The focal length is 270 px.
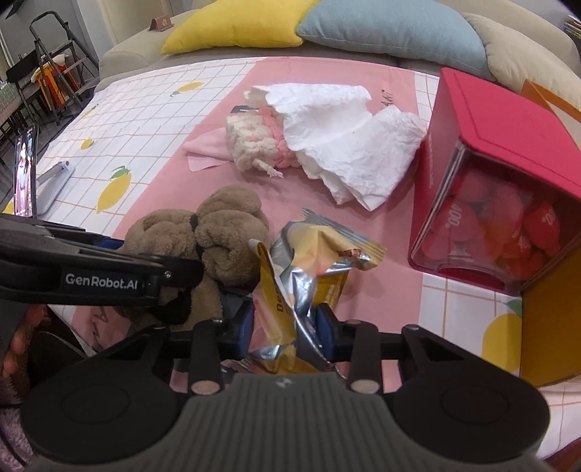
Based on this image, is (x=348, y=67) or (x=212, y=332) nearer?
(x=212, y=332)

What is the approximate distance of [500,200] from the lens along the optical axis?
0.121m

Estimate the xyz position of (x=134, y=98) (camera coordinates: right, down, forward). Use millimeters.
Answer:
(-335, -320, 462)

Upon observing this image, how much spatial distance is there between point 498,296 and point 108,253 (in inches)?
10.69

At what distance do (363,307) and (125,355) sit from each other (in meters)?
0.158

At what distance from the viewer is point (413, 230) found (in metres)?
0.208

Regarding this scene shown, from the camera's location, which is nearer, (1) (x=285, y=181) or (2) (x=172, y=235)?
(2) (x=172, y=235)

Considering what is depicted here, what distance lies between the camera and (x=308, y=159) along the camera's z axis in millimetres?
223

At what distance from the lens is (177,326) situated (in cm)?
16.0

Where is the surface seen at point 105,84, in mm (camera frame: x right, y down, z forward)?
(-661, -583, 689)

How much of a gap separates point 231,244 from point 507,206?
0.170 meters

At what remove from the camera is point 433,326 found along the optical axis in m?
0.171

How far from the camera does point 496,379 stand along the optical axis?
4.8 centimetres

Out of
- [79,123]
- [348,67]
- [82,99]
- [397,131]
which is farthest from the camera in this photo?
[82,99]

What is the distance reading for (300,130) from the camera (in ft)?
0.741

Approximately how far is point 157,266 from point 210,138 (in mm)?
220

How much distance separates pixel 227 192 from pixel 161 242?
2.28 inches

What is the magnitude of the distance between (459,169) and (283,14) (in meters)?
0.598

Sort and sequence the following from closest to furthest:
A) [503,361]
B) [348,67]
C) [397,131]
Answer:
1. [503,361]
2. [397,131]
3. [348,67]

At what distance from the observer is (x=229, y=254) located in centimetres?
16.3

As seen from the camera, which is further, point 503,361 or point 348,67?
point 348,67

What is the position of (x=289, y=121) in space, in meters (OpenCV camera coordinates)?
(0.002, -0.107, 0.219)

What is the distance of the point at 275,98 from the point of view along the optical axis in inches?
8.81
